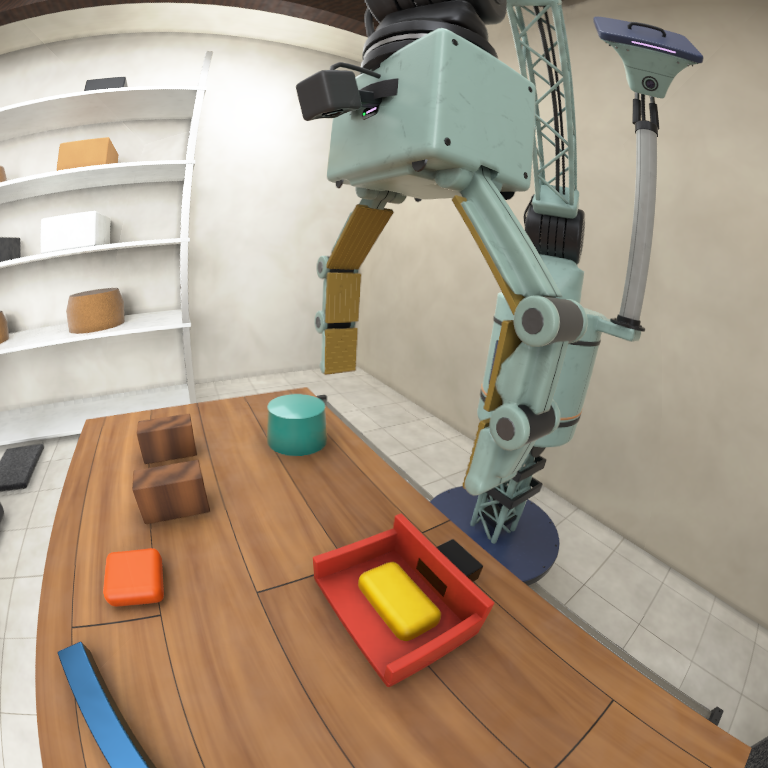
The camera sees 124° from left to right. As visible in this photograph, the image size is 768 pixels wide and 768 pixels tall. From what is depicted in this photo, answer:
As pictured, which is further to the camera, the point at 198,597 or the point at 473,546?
the point at 473,546

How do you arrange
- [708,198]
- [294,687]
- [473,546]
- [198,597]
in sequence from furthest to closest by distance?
[708,198] → [473,546] → [198,597] → [294,687]

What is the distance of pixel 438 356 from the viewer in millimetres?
2364

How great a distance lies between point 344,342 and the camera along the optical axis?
0.32m

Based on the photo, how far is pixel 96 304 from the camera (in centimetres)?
154.3

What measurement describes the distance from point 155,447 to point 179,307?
7.134 feet

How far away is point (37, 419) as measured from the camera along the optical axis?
1.60 m

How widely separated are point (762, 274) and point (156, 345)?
3408 millimetres

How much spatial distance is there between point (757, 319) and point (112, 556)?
5.888 ft

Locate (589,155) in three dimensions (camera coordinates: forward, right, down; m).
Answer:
(1.217, 0.960, -1.067)

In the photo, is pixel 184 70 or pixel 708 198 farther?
pixel 184 70

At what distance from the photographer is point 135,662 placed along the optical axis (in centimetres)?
19.6

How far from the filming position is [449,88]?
12.3cm

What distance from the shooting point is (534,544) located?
1010 millimetres

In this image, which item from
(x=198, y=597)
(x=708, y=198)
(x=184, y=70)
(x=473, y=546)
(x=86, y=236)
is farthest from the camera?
(x=184, y=70)

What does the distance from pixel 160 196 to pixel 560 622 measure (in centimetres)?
280.5

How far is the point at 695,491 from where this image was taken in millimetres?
1031

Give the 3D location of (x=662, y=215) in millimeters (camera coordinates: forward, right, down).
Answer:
(1019, 1142, -691)

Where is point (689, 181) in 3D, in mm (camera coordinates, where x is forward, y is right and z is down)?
(869, 1219, -808)

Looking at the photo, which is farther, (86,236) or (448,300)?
(448,300)

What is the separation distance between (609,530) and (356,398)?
75.61 inches

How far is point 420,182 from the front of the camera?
0.18m

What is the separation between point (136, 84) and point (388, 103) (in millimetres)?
3009
